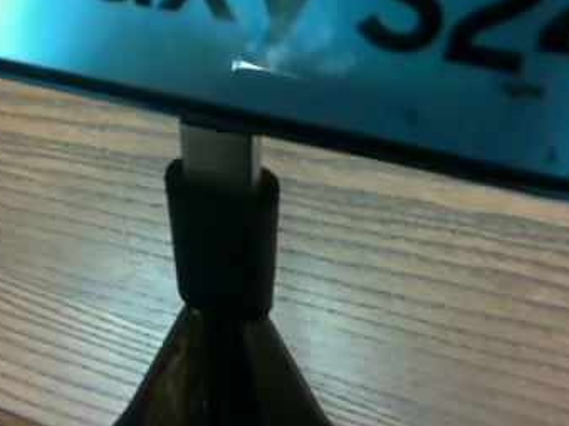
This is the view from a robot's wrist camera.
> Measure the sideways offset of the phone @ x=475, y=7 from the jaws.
right 1.9 cm
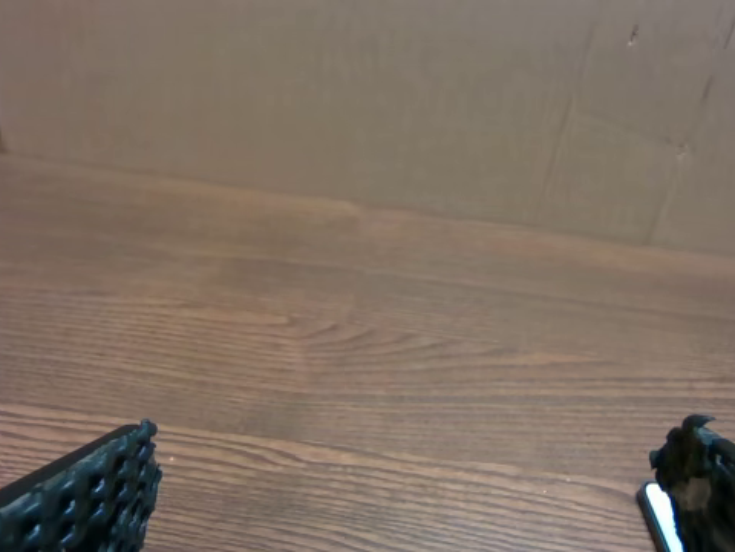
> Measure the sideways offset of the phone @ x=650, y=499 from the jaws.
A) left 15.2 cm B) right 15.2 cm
B
